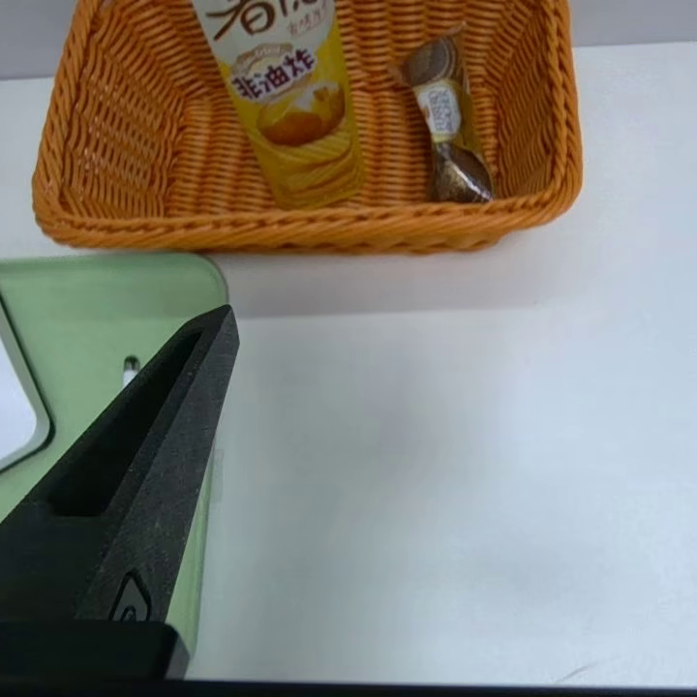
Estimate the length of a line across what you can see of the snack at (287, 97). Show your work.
Real size ≈ 5.8 cm
Endpoints: (235, 107), (348, 86)
Size in pixels = √((348 - 235)² + (107 - 86)²) = 115 px
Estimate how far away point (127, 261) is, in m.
0.409
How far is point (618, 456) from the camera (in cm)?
35.2
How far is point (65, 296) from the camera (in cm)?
40.9
